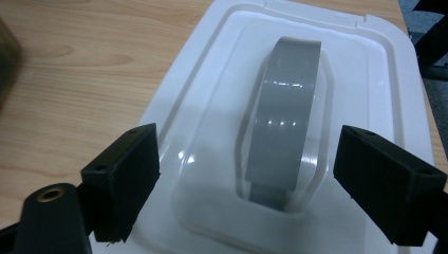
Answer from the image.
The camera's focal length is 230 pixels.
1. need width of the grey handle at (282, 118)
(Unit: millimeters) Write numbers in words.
Twenty-four millimetres
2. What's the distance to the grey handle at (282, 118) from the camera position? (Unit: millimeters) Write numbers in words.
One hundred seven millimetres
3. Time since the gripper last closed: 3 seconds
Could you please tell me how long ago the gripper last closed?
The gripper last closed 3 seconds ago.
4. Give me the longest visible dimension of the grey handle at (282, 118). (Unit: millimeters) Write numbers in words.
Ninety-four millimetres
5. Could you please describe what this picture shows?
A white plastic lid with a grey strap-like handle lies on a wood-grain surface, with two black gripper fingers reaching in from either side.
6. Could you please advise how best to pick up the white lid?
Grip it by the grey handle.
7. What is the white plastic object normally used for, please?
It looks like a lid, which is normally used to cover a container.
